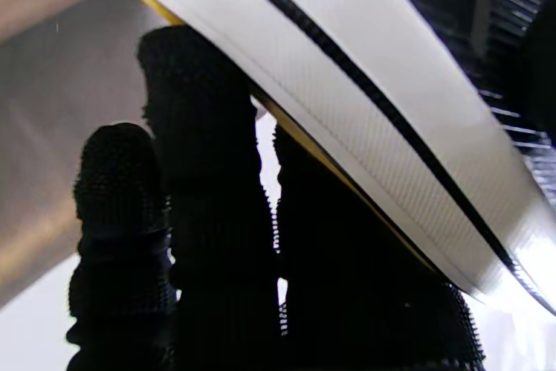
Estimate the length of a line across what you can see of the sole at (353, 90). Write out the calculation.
Physical size ≈ 2.9 cm
Edges: (304, 143), (423, 17)
Apparent size = sqrt((423 - 304)^2 + (143 - 17)^2) = 173 px
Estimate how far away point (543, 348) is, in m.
0.626
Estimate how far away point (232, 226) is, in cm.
8.2
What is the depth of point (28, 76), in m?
0.360
